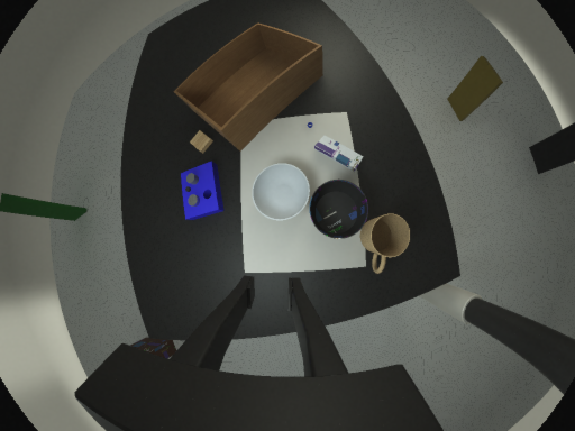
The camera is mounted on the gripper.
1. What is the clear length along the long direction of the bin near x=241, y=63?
330 millimetres
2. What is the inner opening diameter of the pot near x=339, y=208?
119 millimetres
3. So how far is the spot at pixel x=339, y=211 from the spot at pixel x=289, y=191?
129 millimetres
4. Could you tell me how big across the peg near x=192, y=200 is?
30 millimetres
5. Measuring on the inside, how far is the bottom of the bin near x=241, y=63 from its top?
116 millimetres
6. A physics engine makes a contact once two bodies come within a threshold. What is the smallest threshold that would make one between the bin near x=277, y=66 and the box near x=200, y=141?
29 millimetres
